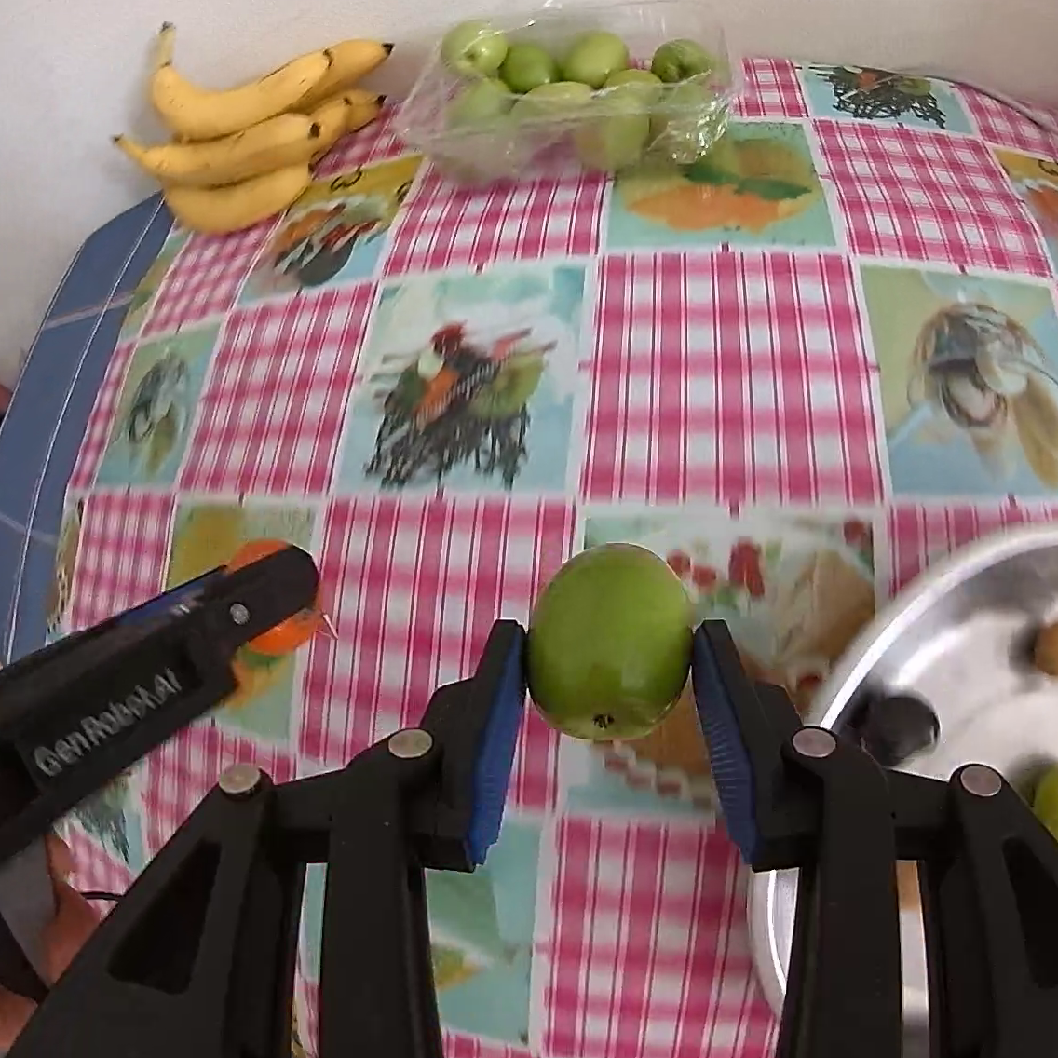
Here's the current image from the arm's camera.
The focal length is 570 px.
- Measured side to side, is the green fruit at <614, 621> larger than 10 mm? Write 1 for yes and 0 for no.
= 1
- Which is nearest the camera out of the green fruit at <614, 621> and the metal bowl?
= green fruit
